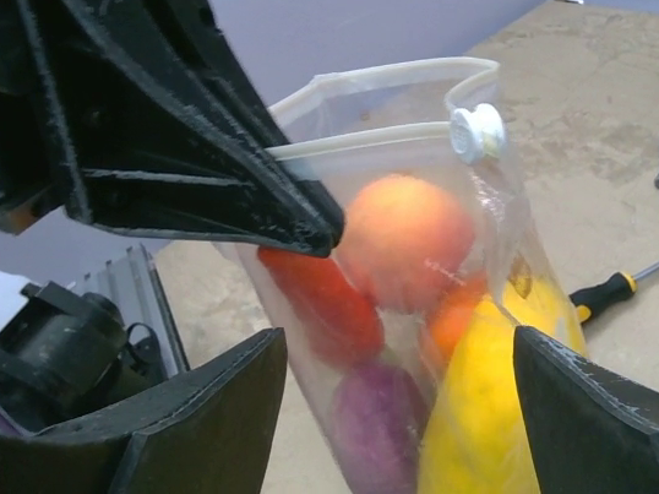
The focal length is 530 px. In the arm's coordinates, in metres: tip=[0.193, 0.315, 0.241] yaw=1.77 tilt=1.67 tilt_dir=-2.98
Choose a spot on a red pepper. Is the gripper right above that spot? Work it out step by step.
Red pepper: pixel (336, 313)
Where the gripper would land: (471, 470)
Error right in the image ~ -0.031 m
Error up in the image ~ 0.038 m
Image right, in the arm's axes = (cos(yaw), sin(yaw)) = (cos(1.77), sin(1.77)) = (-0.198, 0.980)
Image up, in the arm's axes = (-sin(yaw), cos(yaw)) = (-0.980, -0.198)
Move = error right * image right + error up * image up = -0.031 * (-0.198, 0.980) + 0.038 * (-0.980, -0.198) = (-0.031, -0.038) m
Target = tip + move = (0.193, 0.315) + (-0.031, -0.038) = (0.162, 0.277) m
Length of the move = sqrt((-0.031)**2 + (-0.038)**2) = 0.049 m
Lined up (within 0.02 m)? 0.049 >= 0.02, so no
